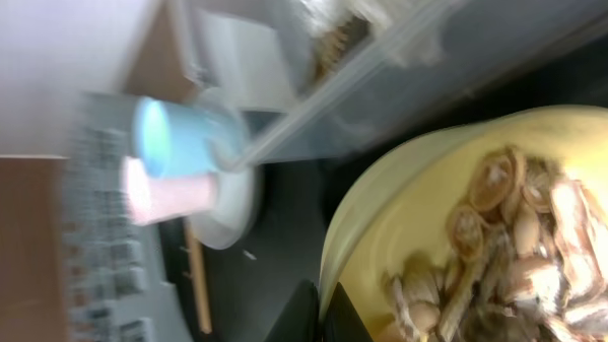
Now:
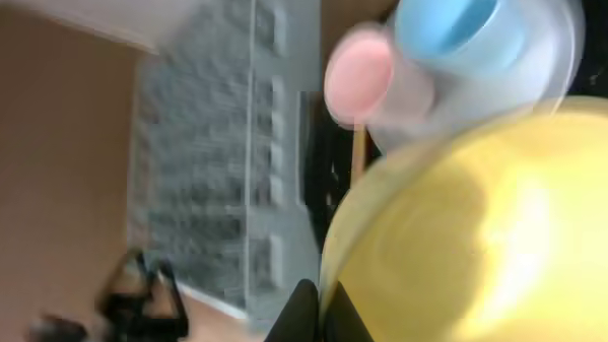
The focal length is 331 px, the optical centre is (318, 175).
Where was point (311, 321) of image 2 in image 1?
on the gripper
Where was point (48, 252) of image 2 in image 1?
out of view
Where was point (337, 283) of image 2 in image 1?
on the gripper
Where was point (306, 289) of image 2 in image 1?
on the gripper
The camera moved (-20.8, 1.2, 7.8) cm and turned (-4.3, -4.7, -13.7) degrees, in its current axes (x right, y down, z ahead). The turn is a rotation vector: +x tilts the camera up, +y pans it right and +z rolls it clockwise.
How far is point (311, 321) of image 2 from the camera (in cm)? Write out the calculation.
Same point in image 1: it moves with the camera, so can't triangulate
Estimated depth ≈ 6.8 cm
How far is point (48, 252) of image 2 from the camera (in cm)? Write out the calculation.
Same point in image 1: out of view, so can't triangulate
Estimated depth ≈ 57.1 cm
